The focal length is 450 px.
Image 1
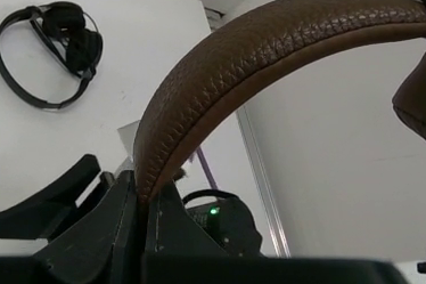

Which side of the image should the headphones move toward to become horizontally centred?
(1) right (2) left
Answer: 1
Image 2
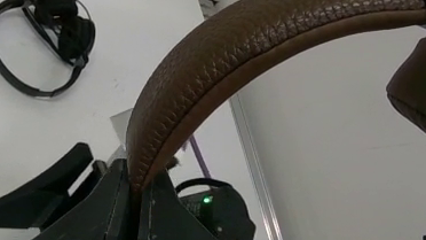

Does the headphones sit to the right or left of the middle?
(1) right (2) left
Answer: 2
